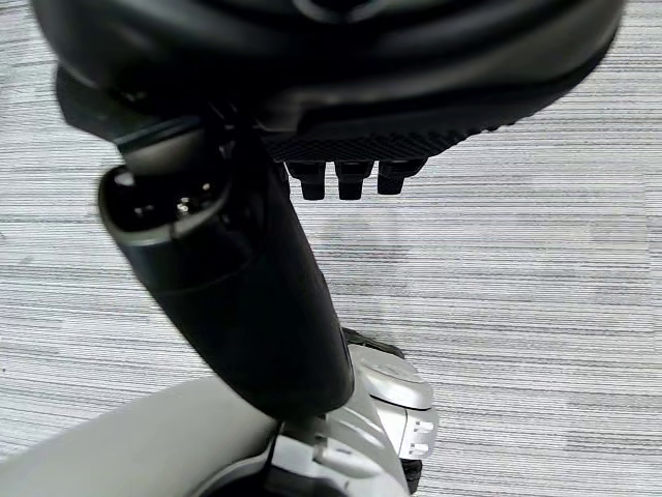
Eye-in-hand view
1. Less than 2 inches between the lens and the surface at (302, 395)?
no
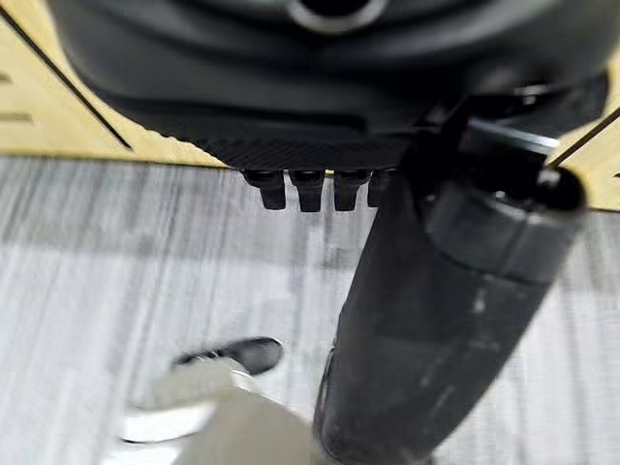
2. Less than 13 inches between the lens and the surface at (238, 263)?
no
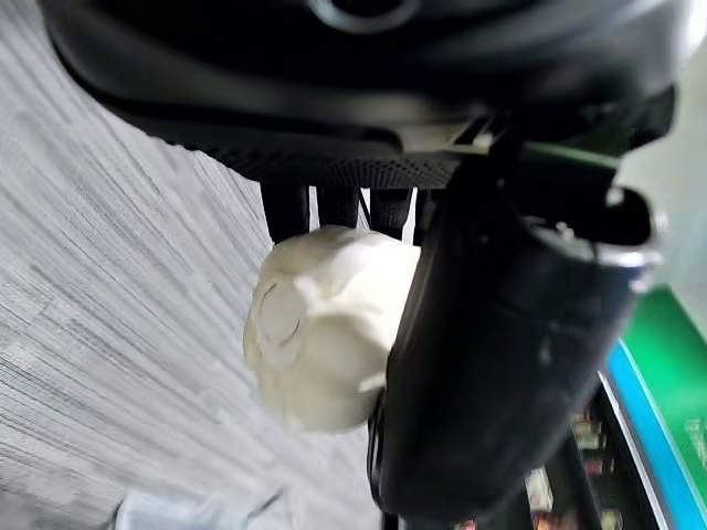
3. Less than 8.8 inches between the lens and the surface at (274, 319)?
yes
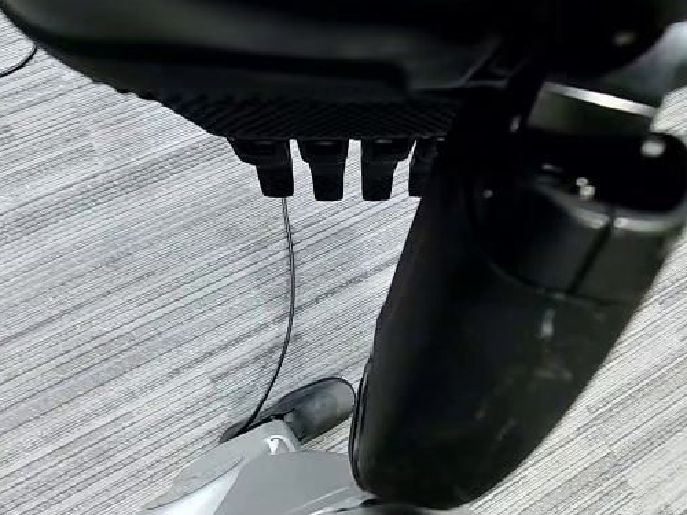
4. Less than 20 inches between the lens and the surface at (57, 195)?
no
